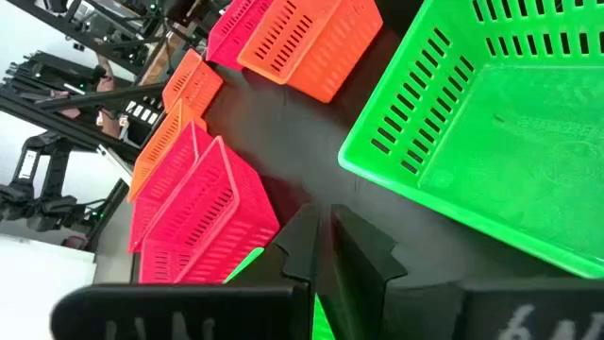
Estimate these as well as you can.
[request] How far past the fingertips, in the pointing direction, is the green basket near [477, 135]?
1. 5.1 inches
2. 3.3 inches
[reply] 2.
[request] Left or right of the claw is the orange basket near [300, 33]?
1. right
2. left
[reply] 2.
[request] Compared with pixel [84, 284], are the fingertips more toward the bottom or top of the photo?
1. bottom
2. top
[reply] 2.
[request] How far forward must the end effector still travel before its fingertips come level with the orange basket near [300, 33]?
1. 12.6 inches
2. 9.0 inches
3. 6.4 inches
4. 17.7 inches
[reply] 1.
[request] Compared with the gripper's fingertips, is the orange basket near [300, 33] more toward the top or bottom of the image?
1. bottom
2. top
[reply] 2.
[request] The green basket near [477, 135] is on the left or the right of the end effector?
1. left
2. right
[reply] 2.
